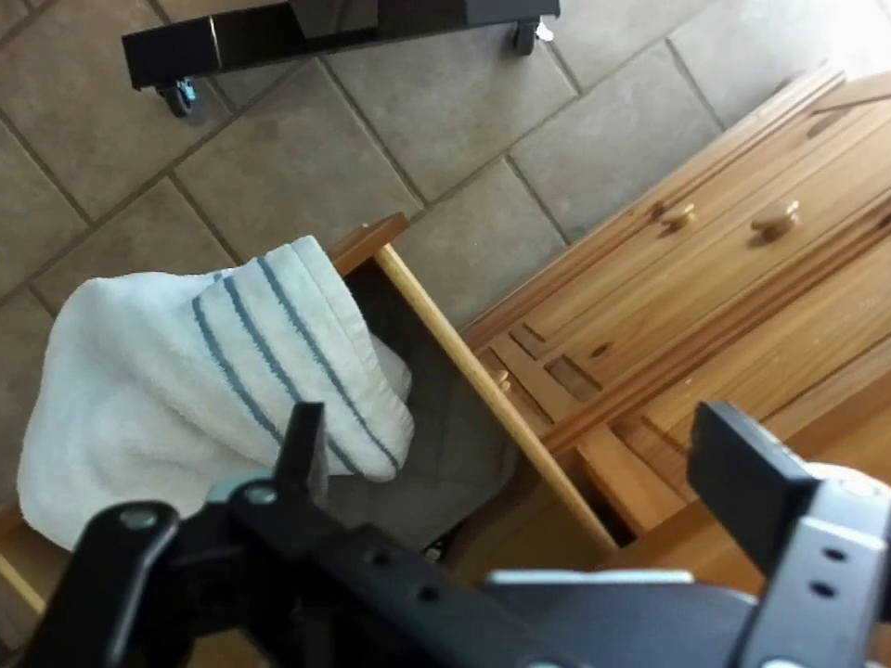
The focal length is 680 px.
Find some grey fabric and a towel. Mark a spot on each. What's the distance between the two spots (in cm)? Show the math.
Grey fabric: at (457, 471), depth ≈ 52.5 cm
Towel: at (188, 355), depth ≈ 38.8 cm
Gap in the image plane ≈ 19.1 cm
Depth gap = 52.5 - 38.8 = 13.7 cm
Distance = √(gap in the image plane² + depth gap²) = √(19.1² + 13.7²) = 23.5 cm
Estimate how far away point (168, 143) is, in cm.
110.7
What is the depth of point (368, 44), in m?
0.957
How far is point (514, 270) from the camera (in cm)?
116.0
